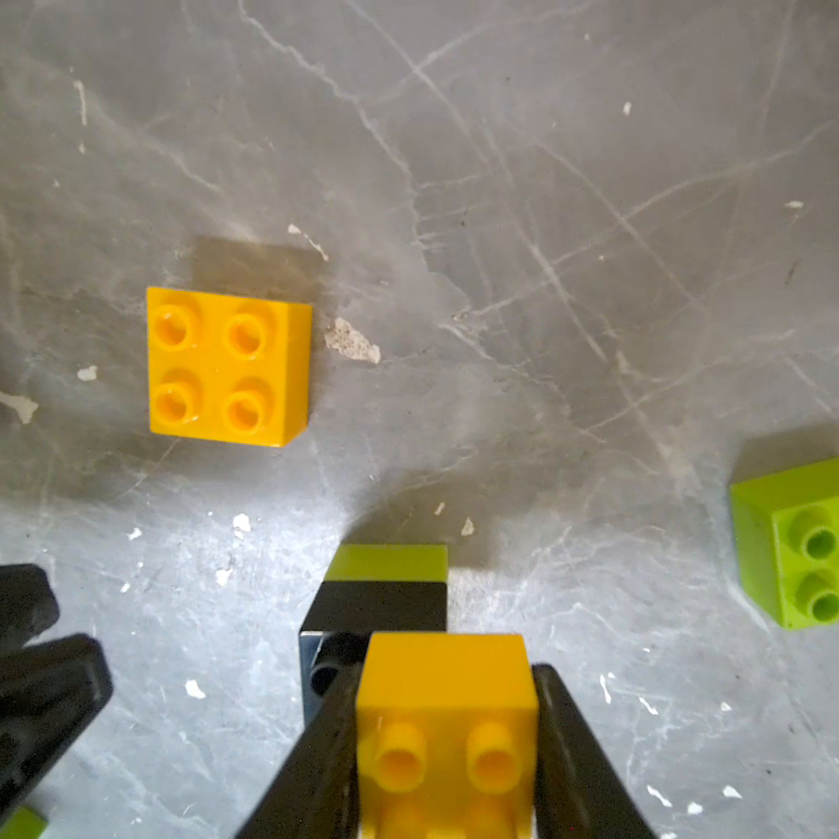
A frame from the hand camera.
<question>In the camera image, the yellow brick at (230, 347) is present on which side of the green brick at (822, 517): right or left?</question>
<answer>left</answer>
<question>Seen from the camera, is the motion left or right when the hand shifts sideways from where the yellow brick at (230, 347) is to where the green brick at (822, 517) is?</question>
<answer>right</answer>
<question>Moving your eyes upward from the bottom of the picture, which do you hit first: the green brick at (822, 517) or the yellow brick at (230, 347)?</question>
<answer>the green brick</answer>
